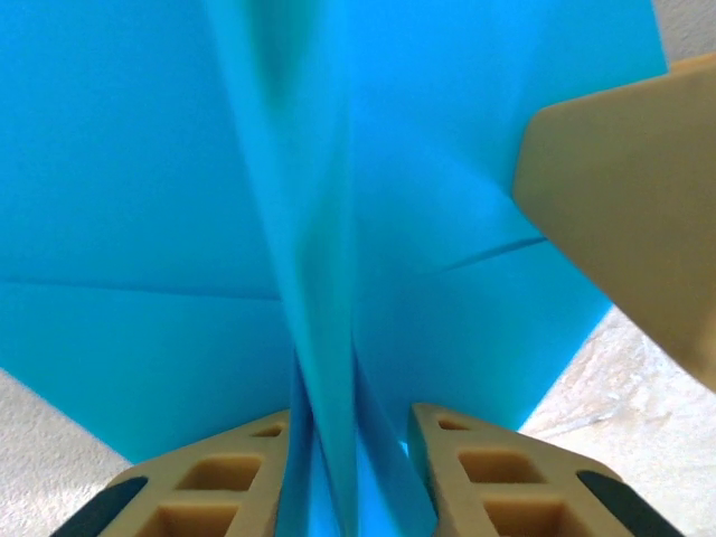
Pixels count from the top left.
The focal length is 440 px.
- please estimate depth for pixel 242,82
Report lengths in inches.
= 2.9
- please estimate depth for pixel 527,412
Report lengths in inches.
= 4.2
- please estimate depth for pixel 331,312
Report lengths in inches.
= 3.5
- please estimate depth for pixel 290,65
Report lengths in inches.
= 2.9
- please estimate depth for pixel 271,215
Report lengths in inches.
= 3.3
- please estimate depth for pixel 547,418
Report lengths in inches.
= 4.5
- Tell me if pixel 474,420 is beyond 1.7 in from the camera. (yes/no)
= Yes
